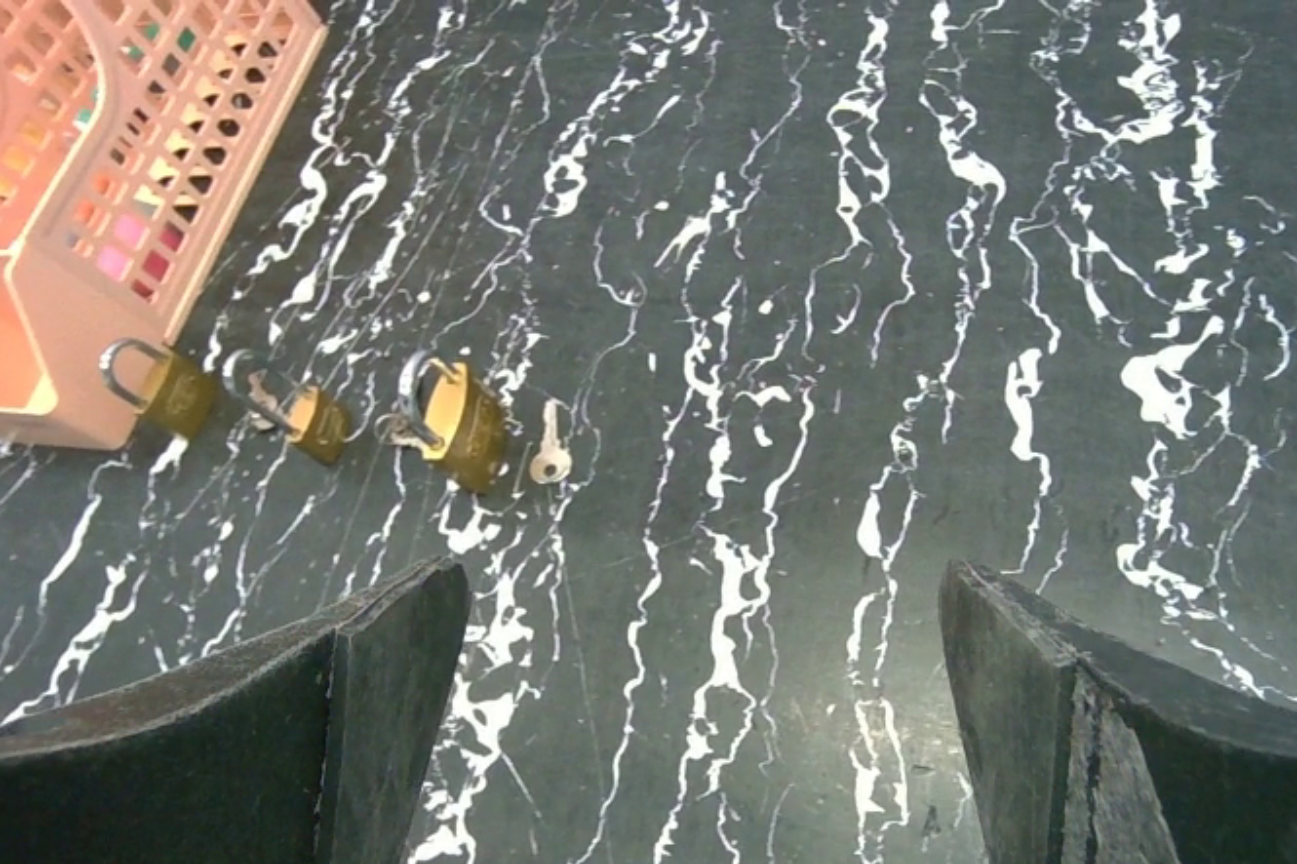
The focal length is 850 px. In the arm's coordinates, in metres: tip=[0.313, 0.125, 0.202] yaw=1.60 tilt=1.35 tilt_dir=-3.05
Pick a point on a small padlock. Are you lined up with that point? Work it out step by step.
Small padlock: at (301, 410)
Going straight down, the gripper lands at: (839, 745)
Error right in the image ≈ -0.244 m
Error up in the image ≈ 0.160 m
Image right, in the arm's axes = (cos(yaw), sin(yaw)) = (cos(1.60), sin(1.60)) = (-0.029, 1.000)
Image up, in the arm's axes = (-sin(yaw), cos(yaw)) = (-1.000, -0.029)
Move = error right × image right + error up × image up = -0.244 × (-0.029, 1.000) + 0.160 × (-1.000, -0.029) = (-0.153, -0.249) m
Target = tip + move = (0.313, 0.125) + (-0.153, -0.249) = (0.160, -0.124) m
Distance to move = √((-0.153)² + (-0.249)²) = 0.292 m
Lined up (within 0.02 m)? 0.292 ≥ 0.02, so no
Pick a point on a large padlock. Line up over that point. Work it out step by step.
Large padlock: at (174, 398)
Going straight down, the gripper lands at: (839, 745)
Error right in the image ≈ -0.329 m
Error up in the image ≈ 0.182 m
Image right, in the arm's axes = (cos(yaw), sin(yaw)) = (cos(1.60), sin(1.60)) = (-0.029, 1.000)
Image up, in the arm's axes = (-sin(yaw), cos(yaw)) = (-1.000, -0.029)
Move = error right × image right + error up × image up = -0.329 × (-0.029, 1.000) + 0.182 × (-1.000, -0.029) = (-0.172, -0.334) m
Target = tip + move = (0.313, 0.125) + (-0.172, -0.334) = (0.141, -0.209) m
Distance to move = √((-0.172)² + (-0.334)²) = 0.376 m
Already lined up (within 0.02 m)? 0.376 ≥ 0.02, so no
